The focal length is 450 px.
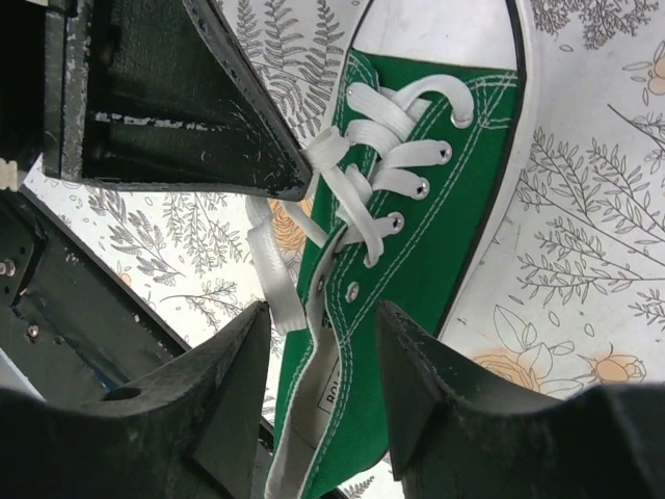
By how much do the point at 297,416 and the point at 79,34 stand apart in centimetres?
16.0

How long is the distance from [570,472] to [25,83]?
0.14m

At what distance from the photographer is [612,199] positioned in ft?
0.66

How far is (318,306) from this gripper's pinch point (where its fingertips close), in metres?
0.03

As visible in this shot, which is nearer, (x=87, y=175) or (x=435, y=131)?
(x=87, y=175)

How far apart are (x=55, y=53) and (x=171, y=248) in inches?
7.88

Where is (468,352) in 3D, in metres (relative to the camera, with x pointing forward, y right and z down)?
(0.231, 0.070, 0.053)

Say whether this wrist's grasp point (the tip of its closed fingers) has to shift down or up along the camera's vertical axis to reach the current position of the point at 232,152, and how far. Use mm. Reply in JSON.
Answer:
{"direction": "up", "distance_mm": 53}

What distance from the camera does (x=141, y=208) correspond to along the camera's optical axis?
0.31m

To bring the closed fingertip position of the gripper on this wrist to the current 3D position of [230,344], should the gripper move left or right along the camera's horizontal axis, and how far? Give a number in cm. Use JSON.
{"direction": "left", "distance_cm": 2.0}

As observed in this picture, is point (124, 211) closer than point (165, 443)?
No

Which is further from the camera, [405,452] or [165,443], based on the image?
[405,452]

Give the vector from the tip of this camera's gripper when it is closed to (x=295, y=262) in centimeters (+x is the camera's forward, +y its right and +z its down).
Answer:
(11.6, -1.8, -1.2)

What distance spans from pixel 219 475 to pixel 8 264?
1.180 ft

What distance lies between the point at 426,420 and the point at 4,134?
11.9 centimetres

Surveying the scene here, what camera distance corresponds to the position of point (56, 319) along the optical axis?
347mm

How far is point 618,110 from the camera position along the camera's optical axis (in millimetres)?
199

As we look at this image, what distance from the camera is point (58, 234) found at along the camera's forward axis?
345mm

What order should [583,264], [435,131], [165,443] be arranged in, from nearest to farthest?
[165,443] < [435,131] < [583,264]

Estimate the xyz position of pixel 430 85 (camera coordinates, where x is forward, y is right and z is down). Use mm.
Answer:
(183, 40, -66)

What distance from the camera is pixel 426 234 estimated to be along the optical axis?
198 millimetres

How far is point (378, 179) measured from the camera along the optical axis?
18.2cm

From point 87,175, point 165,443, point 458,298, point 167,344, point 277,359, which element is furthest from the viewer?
point 167,344

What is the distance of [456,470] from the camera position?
0.191ft

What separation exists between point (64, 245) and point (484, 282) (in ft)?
1.00

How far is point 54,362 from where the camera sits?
34.7 cm

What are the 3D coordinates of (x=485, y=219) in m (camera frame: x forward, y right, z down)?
(0.204, 0.069, -0.013)
